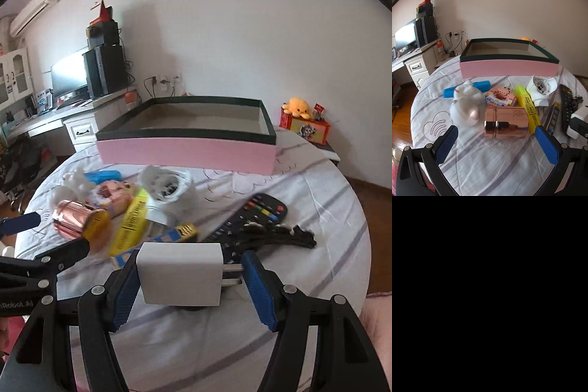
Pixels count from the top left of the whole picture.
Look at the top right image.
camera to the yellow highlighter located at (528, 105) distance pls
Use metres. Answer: 0.15m.
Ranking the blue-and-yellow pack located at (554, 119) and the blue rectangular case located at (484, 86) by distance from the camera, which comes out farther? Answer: The blue rectangular case.
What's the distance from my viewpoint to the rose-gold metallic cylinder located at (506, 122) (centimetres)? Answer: 10cm.
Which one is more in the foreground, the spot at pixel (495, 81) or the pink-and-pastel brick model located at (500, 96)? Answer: The pink-and-pastel brick model located at (500, 96).
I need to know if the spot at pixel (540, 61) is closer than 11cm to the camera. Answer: Nope.
